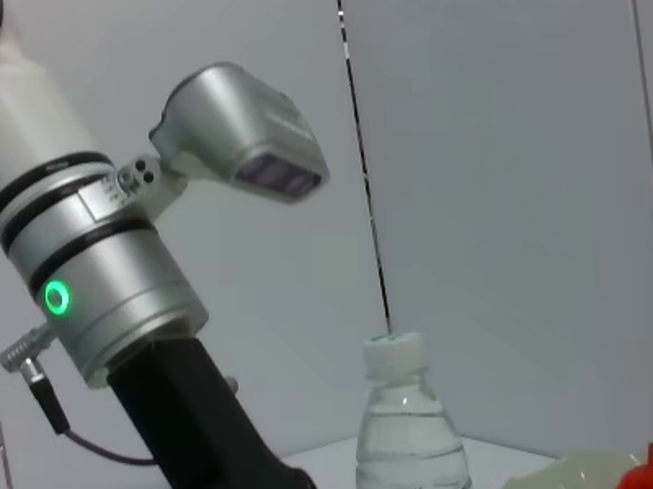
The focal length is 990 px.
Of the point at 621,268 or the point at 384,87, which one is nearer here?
the point at 621,268

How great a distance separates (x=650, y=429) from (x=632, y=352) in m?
0.061

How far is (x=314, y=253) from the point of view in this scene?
1043mm

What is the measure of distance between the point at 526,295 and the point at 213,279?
32.0 cm

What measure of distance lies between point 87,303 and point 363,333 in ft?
2.136

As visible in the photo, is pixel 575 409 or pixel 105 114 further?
pixel 105 114

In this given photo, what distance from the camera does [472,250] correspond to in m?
0.922

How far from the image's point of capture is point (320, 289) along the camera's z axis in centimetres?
104.6

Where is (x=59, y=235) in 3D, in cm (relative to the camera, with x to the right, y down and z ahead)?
(-11.7, -0.4, 44.3)

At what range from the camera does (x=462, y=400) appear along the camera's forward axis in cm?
97.9

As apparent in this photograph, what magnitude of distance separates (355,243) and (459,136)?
8.03 inches

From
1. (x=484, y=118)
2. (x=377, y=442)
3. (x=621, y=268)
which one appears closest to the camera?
(x=377, y=442)

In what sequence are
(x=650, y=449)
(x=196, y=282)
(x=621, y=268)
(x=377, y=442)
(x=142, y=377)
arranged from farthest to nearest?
(x=196, y=282) > (x=621, y=268) > (x=650, y=449) > (x=377, y=442) > (x=142, y=377)

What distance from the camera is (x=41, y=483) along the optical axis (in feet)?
3.052

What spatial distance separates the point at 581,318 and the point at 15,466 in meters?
0.527

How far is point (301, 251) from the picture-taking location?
103.7cm

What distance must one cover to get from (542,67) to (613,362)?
245 millimetres

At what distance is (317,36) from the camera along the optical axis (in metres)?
1.044

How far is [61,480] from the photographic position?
939 mm

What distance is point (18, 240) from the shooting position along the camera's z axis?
0.451 meters

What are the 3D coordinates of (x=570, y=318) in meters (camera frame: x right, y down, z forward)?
(0.204, 0.062, 0.818)

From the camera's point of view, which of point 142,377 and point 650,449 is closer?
point 142,377

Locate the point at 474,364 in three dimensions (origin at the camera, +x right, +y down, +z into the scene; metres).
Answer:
(0.143, 0.117, 0.952)
